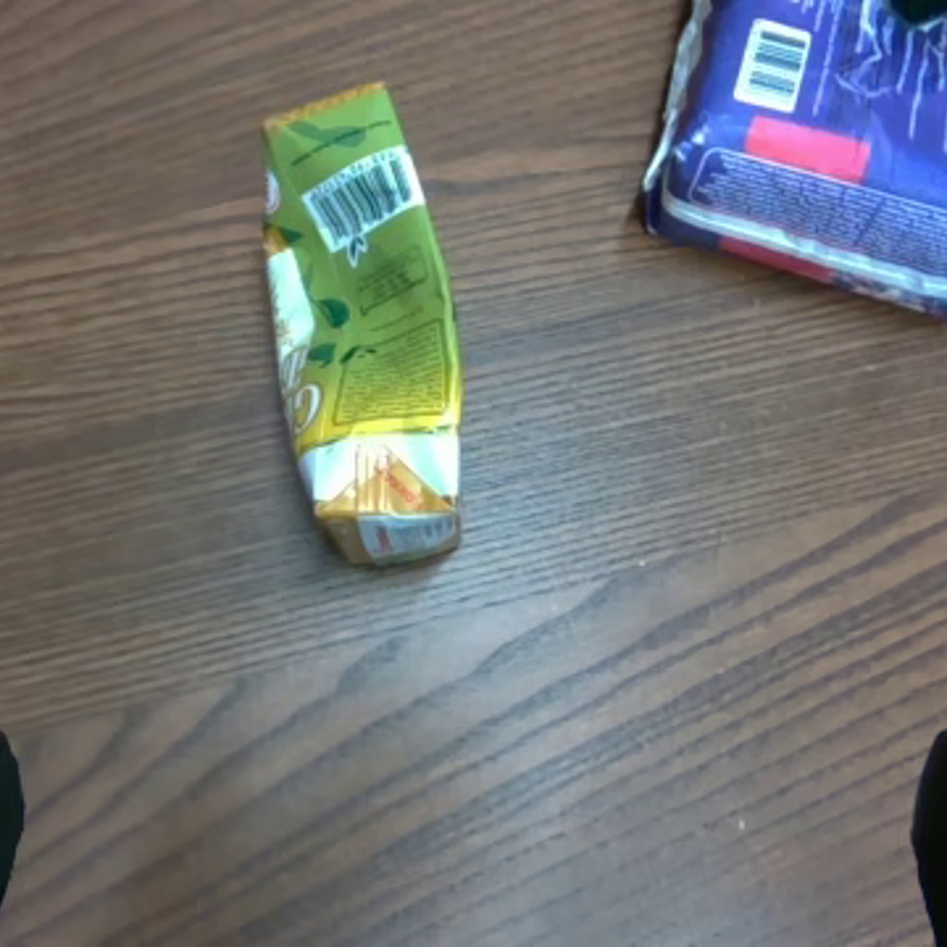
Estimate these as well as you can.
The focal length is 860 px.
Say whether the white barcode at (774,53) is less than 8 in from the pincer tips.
No.
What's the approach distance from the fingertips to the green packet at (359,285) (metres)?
The axial distance from the jaws to the green packet at (359,285) is 0.168 m.
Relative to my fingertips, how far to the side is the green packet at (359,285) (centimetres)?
Lining my fingers up with the green packet at (359,285) takes a sideways move of 2.6 cm to the left.
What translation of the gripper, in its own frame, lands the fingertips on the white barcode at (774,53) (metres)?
Using the gripper's own axes, the move from the fingertips to the white barcode at (774,53) is 0.106 m to the right, 0.074 m up and 0.242 m forward.
